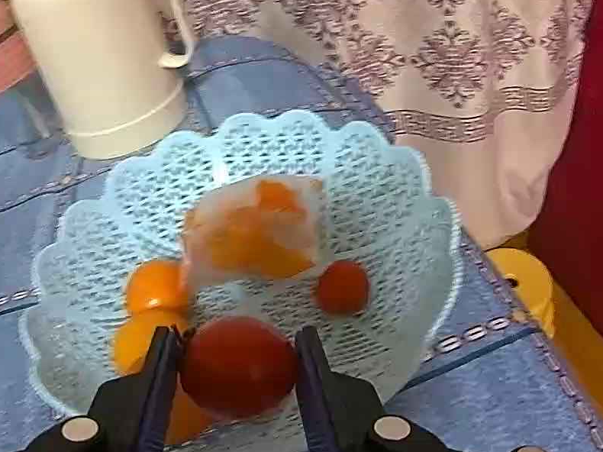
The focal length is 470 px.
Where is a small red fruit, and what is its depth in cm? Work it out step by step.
Position in the image: (341, 288)
Edge pixels: (343, 261), (343, 316)
Span in pixels = 316 − 261 = 55 px
Real span ≈ 2.7 cm
Depth = focal length × real span / span in pixels = 470 × 2.7 / 55 = 23.1 cm
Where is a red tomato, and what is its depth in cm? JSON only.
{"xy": [238, 368], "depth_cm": 10.4}
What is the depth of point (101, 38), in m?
0.36
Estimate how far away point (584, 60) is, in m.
0.71
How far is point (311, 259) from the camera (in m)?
0.22
